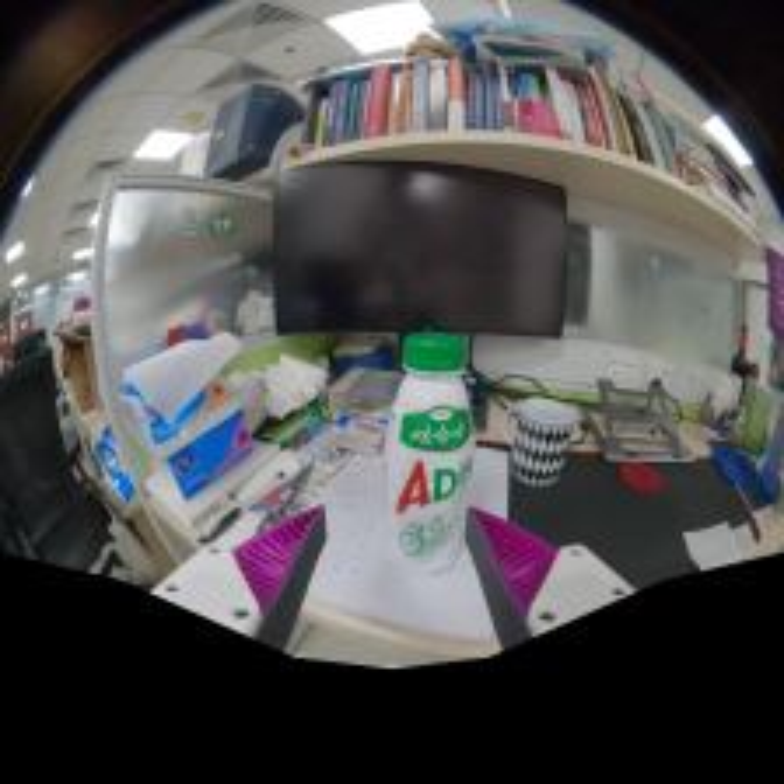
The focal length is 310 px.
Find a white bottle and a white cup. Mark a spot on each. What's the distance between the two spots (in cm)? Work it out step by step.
White bottle: at (432, 435), depth ≈ 18.4 cm
White cup: at (540, 439), depth ≈ 33.7 cm
Difference across the image ≈ 15.7 cm
Depth difference = 33.7 - 18.4 = 15.3 cm
Total distance = sqrt(difference across the image^2 + depth difference^2) = sqrt(15.7^2 + 15.3^2) = 21.9 cm
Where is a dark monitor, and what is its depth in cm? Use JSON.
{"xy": [358, 246], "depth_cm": 48.4}
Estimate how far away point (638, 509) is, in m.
0.270
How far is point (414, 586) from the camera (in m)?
0.229
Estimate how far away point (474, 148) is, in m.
0.342
